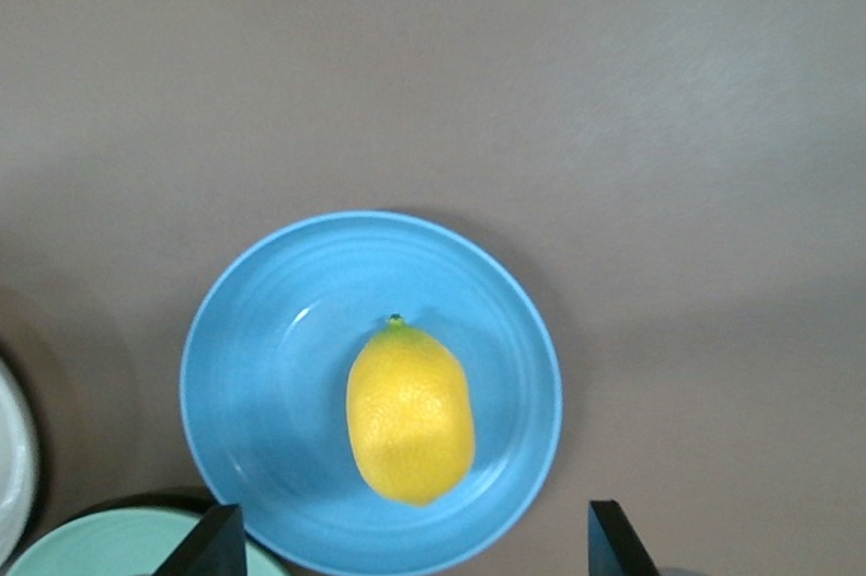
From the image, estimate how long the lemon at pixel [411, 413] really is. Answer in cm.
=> 9.0 centimetres end to end.
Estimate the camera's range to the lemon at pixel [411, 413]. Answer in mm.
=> Its depth is about 254 millimetres.
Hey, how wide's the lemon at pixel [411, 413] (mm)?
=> Close to 56 millimetres.
